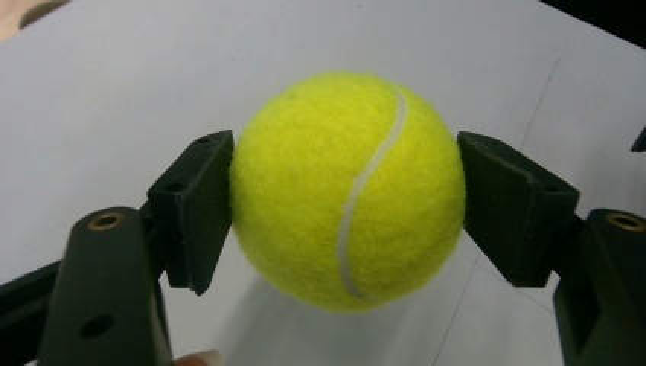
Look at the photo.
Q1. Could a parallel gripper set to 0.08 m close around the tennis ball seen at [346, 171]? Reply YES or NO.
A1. YES

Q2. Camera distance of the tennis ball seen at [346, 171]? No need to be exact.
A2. about 0.08 m

